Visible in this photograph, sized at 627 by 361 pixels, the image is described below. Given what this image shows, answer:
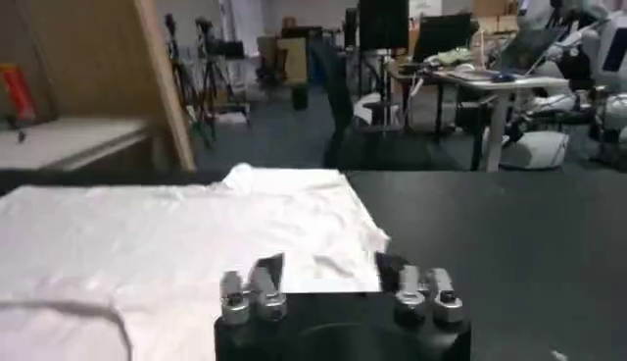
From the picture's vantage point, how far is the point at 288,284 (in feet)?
0.998

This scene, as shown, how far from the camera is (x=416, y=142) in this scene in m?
1.700

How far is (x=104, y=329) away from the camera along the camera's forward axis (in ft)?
0.862

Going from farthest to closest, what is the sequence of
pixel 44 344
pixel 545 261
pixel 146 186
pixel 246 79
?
pixel 246 79 > pixel 146 186 > pixel 545 261 > pixel 44 344

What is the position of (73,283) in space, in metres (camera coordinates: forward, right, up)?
(0.320, -0.245, -0.099)

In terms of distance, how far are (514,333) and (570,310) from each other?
0.194 ft

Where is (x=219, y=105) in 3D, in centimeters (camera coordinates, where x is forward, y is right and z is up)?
(531.6, -159.8, 132.1)

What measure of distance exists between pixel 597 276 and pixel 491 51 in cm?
215.5

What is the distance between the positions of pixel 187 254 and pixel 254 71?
7.376 metres

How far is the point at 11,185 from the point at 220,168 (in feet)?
8.289

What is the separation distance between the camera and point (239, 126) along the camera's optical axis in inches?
181.34

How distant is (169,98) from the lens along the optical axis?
1089mm

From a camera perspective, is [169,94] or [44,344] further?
[169,94]

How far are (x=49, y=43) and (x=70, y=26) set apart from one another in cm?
12.2

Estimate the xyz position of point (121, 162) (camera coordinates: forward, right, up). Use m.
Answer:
(1.161, -0.710, 0.082)

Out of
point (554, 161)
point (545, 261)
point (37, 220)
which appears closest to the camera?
point (545, 261)

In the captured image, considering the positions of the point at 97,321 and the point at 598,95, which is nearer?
the point at 97,321

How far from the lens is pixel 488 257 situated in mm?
325

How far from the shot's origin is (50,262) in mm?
360

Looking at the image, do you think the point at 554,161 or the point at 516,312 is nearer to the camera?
the point at 516,312

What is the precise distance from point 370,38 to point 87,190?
2020mm

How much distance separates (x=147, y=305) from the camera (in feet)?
0.938

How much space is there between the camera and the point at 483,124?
2.263m
